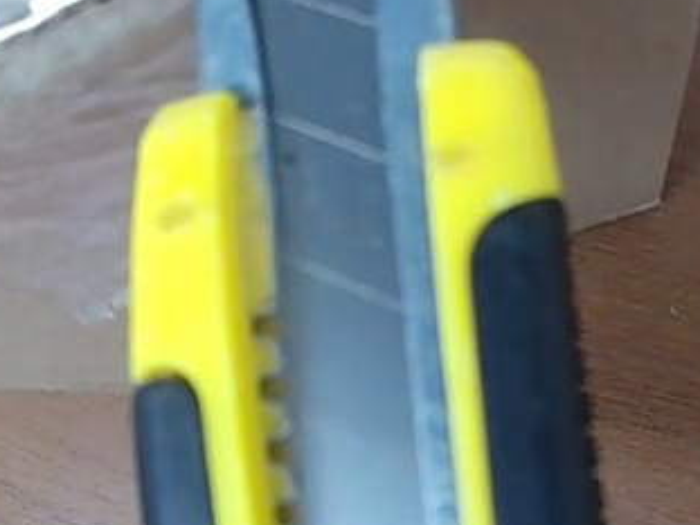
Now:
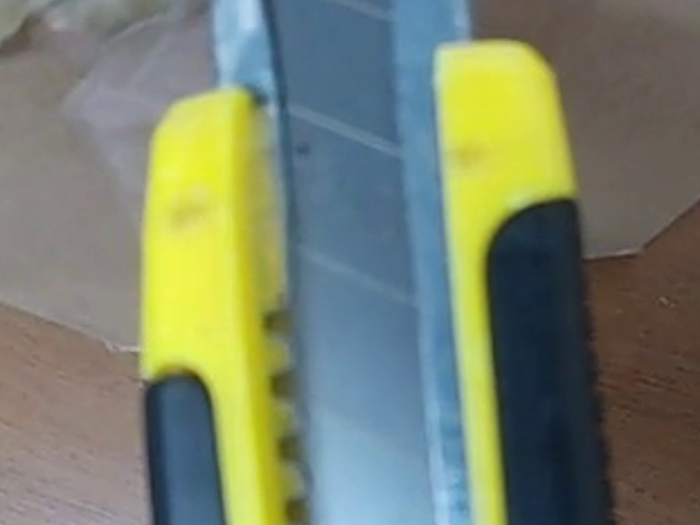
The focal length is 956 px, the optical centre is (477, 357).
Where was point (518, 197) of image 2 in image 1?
moved
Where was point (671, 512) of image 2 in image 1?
out of view
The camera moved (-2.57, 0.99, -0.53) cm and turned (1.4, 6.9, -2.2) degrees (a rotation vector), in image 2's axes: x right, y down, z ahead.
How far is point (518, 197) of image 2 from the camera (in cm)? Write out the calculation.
In image 1: it moved, so can't triangulate
Depth by eye ≈ 5.5 cm
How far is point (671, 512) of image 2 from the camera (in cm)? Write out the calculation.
In image 1: out of view, so can't triangulate
Depth by eye ≈ 22.3 cm
